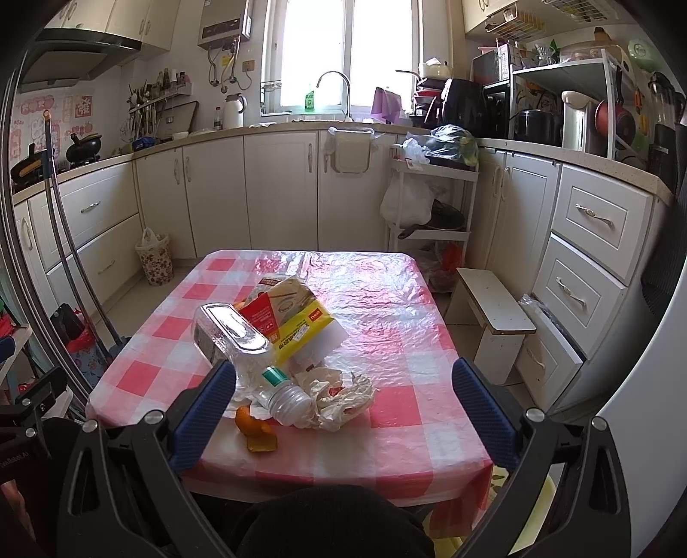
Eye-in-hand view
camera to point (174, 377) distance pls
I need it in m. 0.276
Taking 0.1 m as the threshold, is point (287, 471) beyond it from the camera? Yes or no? Yes.
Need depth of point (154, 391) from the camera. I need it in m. 0.249
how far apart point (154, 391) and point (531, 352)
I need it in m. 0.914
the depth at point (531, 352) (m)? 0.650
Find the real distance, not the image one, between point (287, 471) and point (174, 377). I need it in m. 0.193
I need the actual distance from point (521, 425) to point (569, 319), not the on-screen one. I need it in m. 0.733
